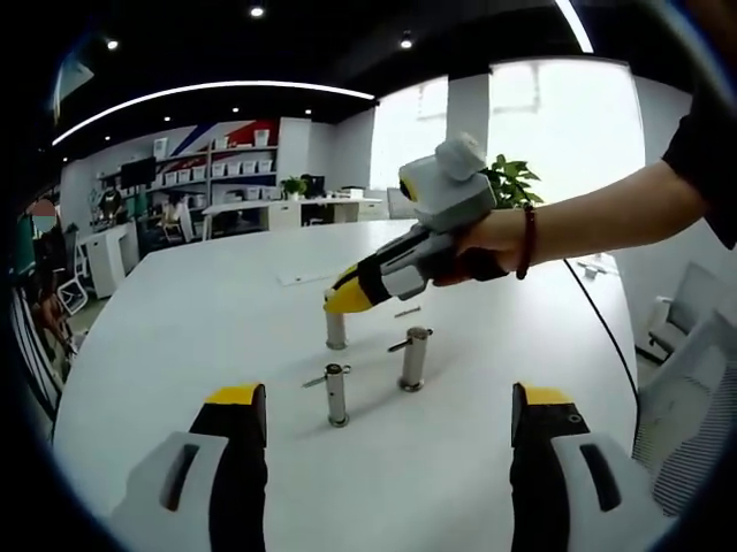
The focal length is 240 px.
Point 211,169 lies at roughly 365.1 cm from the camera.
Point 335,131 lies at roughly 507.9 cm from the camera.
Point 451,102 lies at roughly 243.1 cm from the camera.
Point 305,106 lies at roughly 436.9 cm from the camera.
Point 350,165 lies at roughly 473.2 cm from the camera.
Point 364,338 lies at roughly 30.6 cm from the camera.
